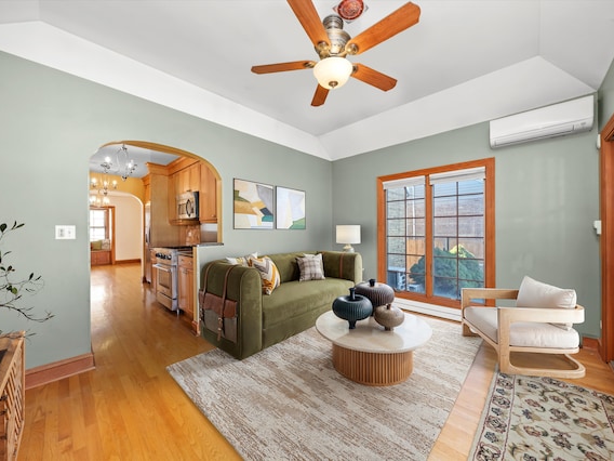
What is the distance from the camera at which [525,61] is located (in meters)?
2.36

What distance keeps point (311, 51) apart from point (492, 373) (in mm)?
3269

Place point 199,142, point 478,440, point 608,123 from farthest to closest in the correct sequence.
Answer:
point 199,142 → point 608,123 → point 478,440

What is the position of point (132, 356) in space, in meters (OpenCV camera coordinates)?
(-1.69, 1.23, 2.55)

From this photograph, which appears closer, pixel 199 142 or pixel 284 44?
pixel 284 44

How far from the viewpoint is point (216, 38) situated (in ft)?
7.39

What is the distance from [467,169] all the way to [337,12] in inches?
99.6

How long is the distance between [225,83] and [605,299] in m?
4.39

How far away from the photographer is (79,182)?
7.66ft

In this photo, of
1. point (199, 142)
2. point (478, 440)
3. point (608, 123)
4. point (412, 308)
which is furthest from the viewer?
point (412, 308)

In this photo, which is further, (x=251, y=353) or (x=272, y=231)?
(x=272, y=231)

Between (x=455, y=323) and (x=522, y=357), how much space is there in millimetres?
953

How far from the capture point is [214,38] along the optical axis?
2.25m

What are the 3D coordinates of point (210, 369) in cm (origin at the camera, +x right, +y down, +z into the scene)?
(-84, 122, 227)

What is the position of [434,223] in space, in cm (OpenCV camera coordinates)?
(187, -11, 358)

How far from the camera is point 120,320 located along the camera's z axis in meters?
3.55

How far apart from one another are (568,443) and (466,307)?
4.29 feet

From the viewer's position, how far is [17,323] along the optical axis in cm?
209

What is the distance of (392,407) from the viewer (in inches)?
66.8

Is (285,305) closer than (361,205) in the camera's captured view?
Yes

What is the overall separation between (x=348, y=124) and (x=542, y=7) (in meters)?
2.46

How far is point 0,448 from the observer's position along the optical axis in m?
1.12

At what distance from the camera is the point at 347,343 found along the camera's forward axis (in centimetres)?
185
